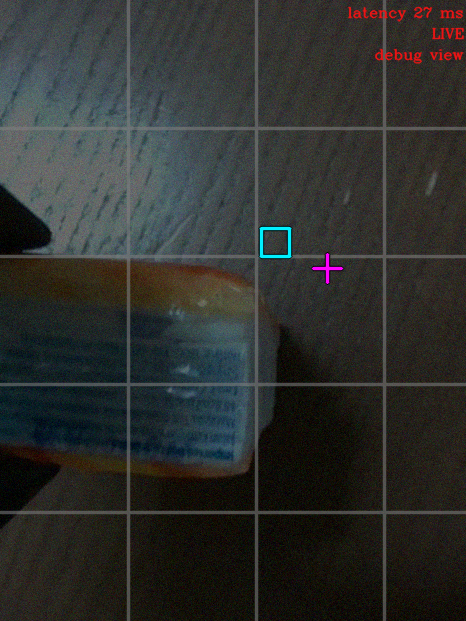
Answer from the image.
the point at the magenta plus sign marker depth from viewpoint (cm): 12
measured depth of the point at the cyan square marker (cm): 12
